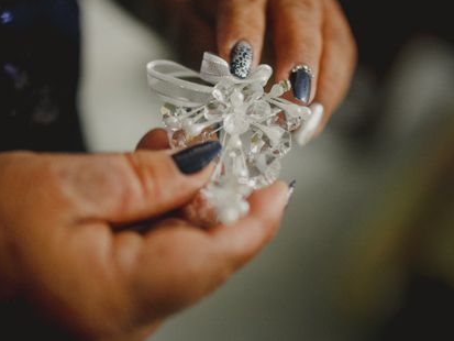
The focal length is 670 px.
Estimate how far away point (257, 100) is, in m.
0.255
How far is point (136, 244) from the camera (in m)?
0.216
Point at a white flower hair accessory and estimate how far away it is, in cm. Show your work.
Location: (230, 124)
Endpoints: (168, 61), (269, 184)
Size in pixels = sqrt((269 - 168)**2 + (184 - 61)**2) = 159 px
Physical size ~ 6.0 cm
Depth = focal length * physical size / size in pixels = 670 * 6.0 / 159 = 25.3 cm
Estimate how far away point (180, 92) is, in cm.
25.3
